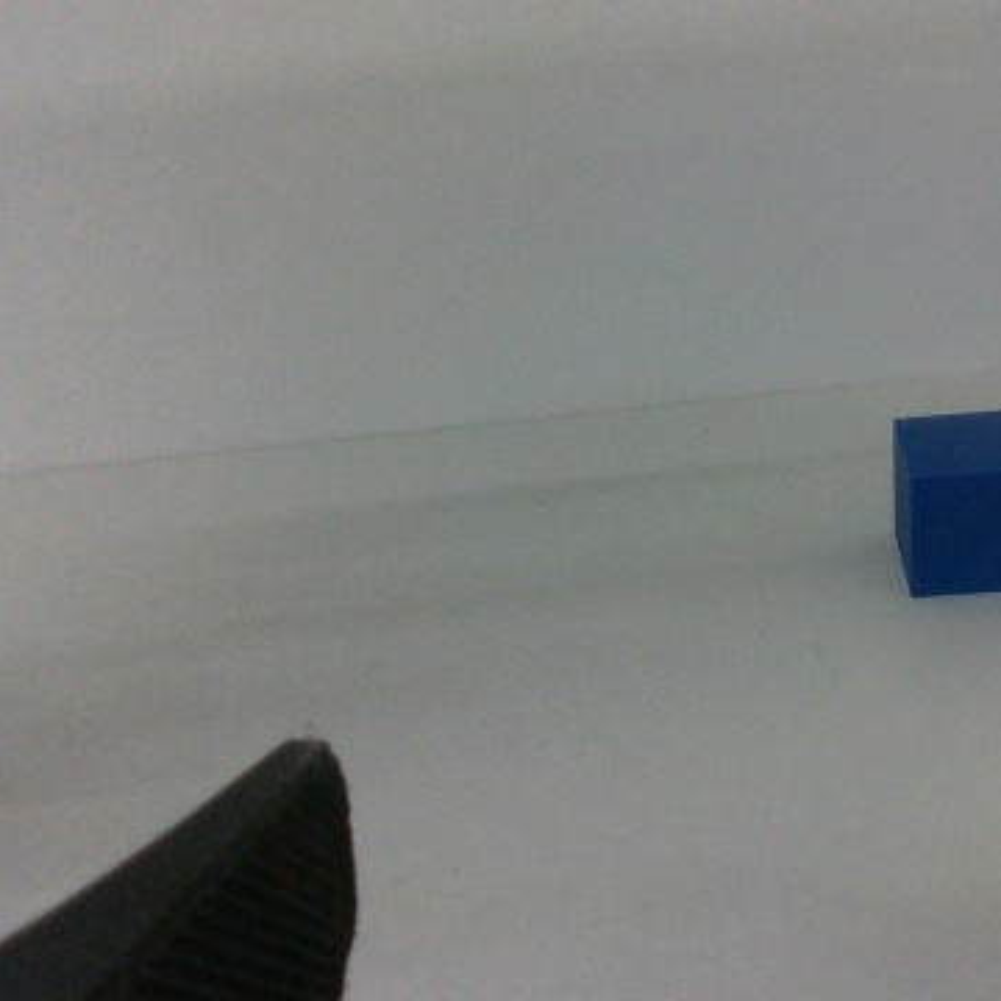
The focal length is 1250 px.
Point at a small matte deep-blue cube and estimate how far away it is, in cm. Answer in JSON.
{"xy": [971, 457], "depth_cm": 44.8}
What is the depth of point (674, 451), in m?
0.602
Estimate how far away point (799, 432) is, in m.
0.607
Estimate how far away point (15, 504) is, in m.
0.619
